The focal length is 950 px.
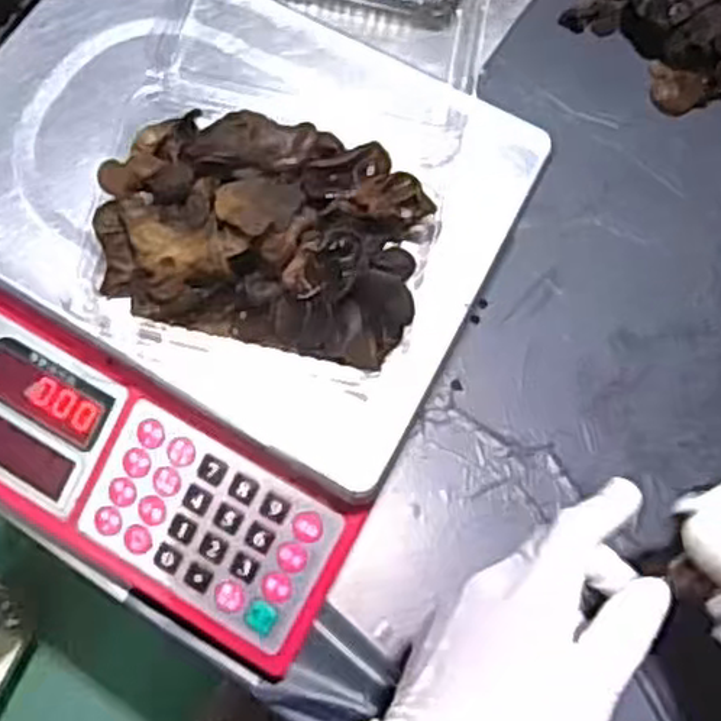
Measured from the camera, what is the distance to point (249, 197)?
41.9 cm

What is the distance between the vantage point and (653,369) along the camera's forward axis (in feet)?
1.936

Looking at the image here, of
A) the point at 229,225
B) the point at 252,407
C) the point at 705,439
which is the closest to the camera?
the point at 229,225

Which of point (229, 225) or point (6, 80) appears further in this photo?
point (6, 80)

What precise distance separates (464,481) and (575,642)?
17.1 cm

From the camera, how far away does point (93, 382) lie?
480 millimetres

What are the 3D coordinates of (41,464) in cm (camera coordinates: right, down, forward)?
(-16.6, 5.2, 49.3)

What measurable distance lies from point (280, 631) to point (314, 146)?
0.777 feet

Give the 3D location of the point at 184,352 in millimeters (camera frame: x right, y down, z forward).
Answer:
(-85, -5, 456)

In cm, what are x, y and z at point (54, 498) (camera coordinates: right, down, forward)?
(-15.8, 6.9, 49.2)

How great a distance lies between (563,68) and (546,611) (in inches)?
15.41

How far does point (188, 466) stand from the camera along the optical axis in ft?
1.581

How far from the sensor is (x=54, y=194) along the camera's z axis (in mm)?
467

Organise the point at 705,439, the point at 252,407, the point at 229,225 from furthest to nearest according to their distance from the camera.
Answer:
the point at 705,439 > the point at 252,407 > the point at 229,225

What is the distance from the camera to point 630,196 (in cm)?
61.9

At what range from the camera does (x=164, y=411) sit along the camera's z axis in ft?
1.564

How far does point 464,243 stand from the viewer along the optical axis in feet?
1.589

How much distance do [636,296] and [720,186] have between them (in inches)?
3.84

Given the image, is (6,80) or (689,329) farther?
(689,329)

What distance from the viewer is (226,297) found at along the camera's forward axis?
44.0 cm

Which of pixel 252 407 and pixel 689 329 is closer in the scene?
pixel 252 407

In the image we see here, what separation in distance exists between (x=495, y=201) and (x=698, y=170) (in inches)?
8.10

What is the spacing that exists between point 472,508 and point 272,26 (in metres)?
0.289
